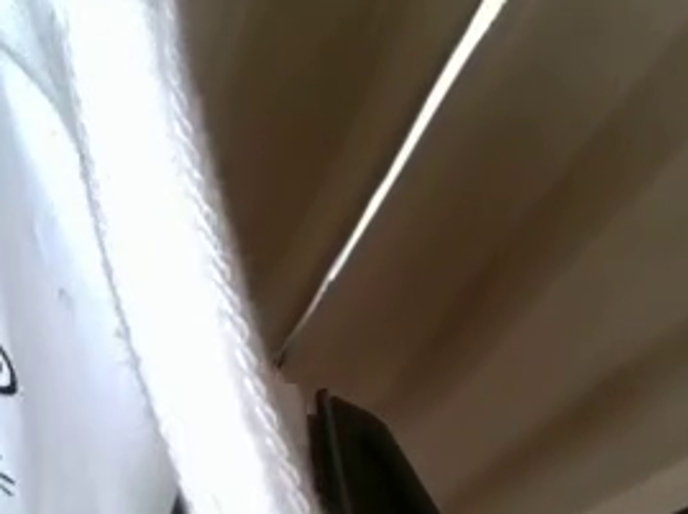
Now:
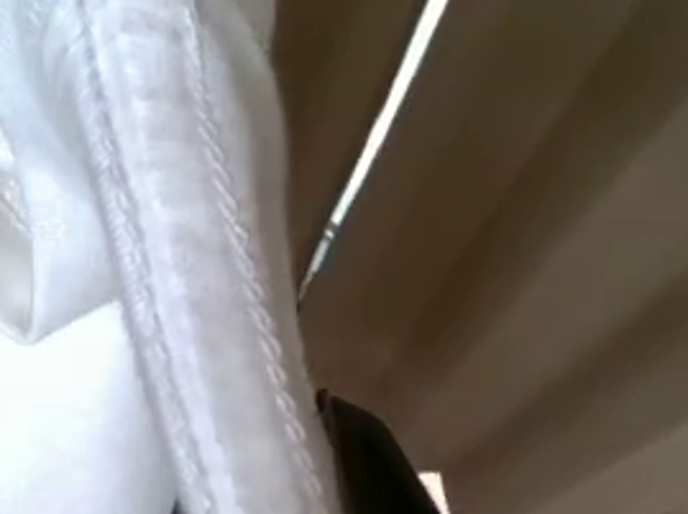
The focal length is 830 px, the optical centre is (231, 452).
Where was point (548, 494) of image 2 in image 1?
out of view
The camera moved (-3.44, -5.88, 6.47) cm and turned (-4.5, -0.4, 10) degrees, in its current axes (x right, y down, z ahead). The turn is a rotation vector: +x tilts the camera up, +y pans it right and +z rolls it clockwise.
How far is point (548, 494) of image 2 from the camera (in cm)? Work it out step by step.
Match in image 1: out of view, so can't triangulate
Depth ~ 103.0 cm
